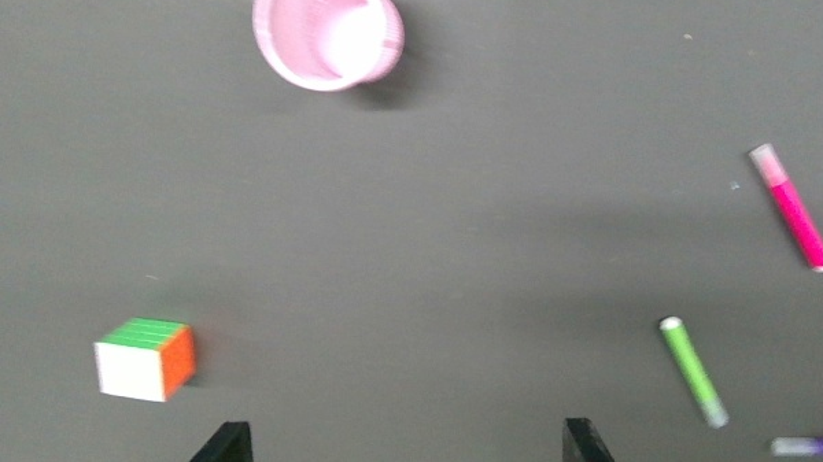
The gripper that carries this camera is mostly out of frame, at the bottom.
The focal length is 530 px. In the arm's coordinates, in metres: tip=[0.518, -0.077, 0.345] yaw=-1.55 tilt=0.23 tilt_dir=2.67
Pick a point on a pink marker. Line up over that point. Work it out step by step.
Pink marker: pixel (778, 183)
Where the gripper would land: (474, 210)
Gap right in the image ≈ 0.266 m
Gap up in the image ≈ 0.028 m
Image right, in the arm's axes = (cos(yaw), sin(yaw)) = (cos(-1.55), sin(-1.55)) = (0.021, -1.000)
Image up, in the arm's axes = (-sin(yaw), cos(yaw)) = (1.000, 0.021)
Move = gap right · image right + gap up · image up = 0.266 · (0.021, -1.000) + 0.028 · (1.000, 0.021) = (0.034, -0.265) m
New position = tip + move = (0.518, -0.077) + (0.034, -0.265) = (0.552, -0.342) m
Length of the move = √(0.034² + (-0.265)²) = 0.267 m
Already lined up (within 0.02 m)? 0.267 ≥ 0.02, so no
